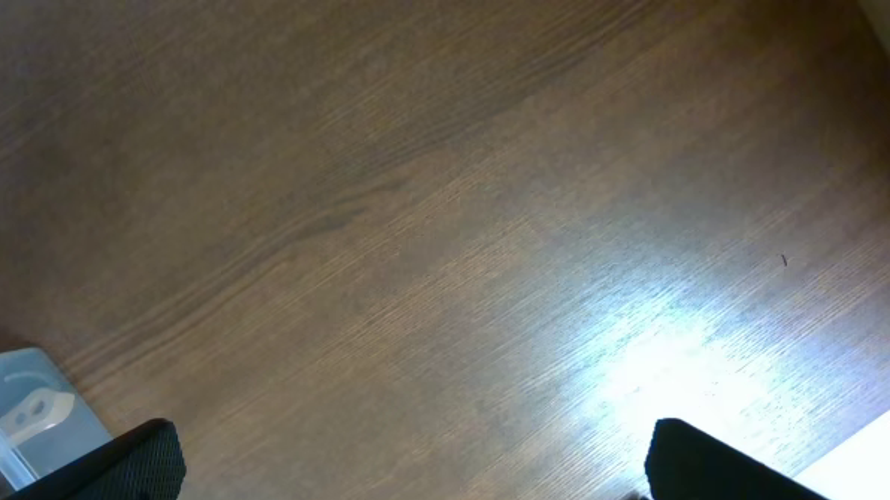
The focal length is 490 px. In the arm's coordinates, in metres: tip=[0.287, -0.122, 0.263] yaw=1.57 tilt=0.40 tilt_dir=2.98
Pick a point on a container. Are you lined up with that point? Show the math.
Container: pixel (18, 426)
Going straight down, the gripper lands at: (384, 299)
Offset right in the image ≈ -0.218 m
Offset up in the image ≈ -0.068 m
Image right, in the arm's axes = (cos(yaw), sin(yaw)) = (cos(1.57), sin(1.57)) = (0.001, 1.000)
Image up, in the arm's axes = (-sin(yaw), cos(yaw)) = (-1.000, 0.001)
Move = offset right × image right + offset up × image up = -0.218 × (0.001, 1.000) + (-0.068) × (-1.000, 0.001) = (0.068, -0.218) m
New position = tip + move = (0.287, -0.122) + (0.068, -0.218) = (0.355, -0.340) m
Distance to move = √(0.068² + (-0.218)²) = 0.228 m
Lined up (within 0.02 m)? 0.228 ≥ 0.02, so no
